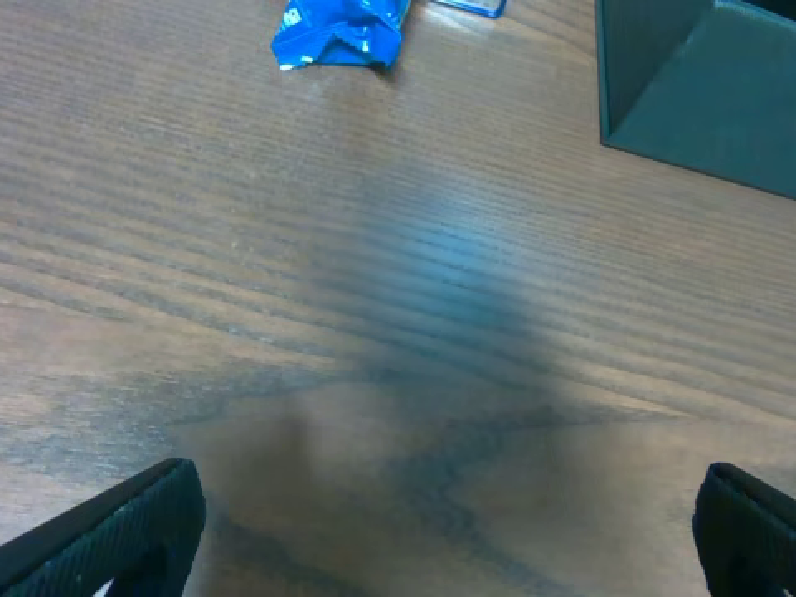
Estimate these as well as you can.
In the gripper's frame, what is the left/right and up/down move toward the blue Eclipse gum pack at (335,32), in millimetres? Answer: The gripper should go 46 millimetres to the left and 74 millimetres up.
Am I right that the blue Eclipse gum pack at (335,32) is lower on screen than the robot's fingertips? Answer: No.
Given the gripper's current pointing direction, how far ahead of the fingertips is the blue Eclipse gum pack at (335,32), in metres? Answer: About 0.18 metres along the axis.
